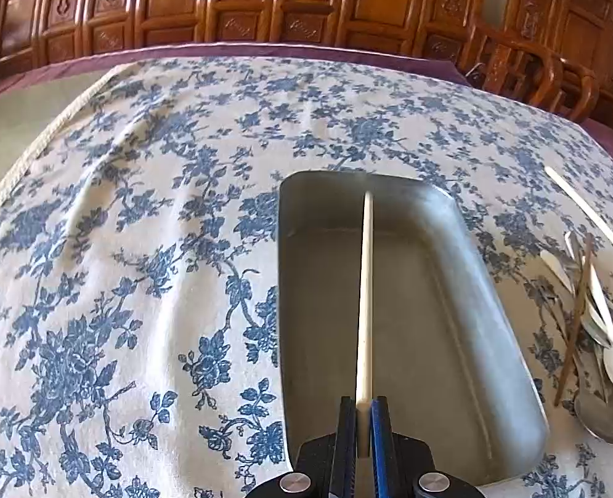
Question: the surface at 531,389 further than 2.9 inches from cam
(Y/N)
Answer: Y

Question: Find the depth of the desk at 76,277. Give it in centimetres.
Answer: approx. 24.5 centimetres

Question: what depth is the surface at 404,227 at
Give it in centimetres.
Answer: approx. 29.2 centimetres

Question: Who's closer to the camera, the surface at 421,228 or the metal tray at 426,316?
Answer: the metal tray at 426,316

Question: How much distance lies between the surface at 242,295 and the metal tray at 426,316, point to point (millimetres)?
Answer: approx. 125 millimetres

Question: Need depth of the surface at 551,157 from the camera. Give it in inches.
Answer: approx. 19.3 inches

